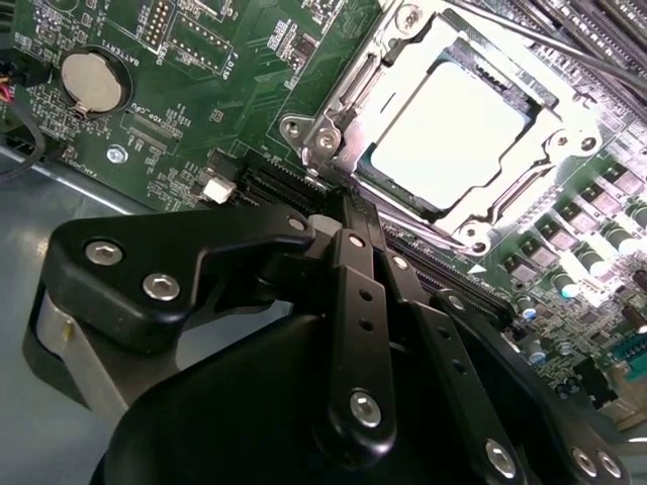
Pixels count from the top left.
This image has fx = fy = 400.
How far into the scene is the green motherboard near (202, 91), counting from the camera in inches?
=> 5.6
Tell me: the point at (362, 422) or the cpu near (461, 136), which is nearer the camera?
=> point at (362, 422)
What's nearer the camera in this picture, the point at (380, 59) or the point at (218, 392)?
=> point at (218, 392)
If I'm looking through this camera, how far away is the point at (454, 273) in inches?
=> 7.2
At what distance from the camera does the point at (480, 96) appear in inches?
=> 5.2
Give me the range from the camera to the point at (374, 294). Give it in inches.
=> 3.8
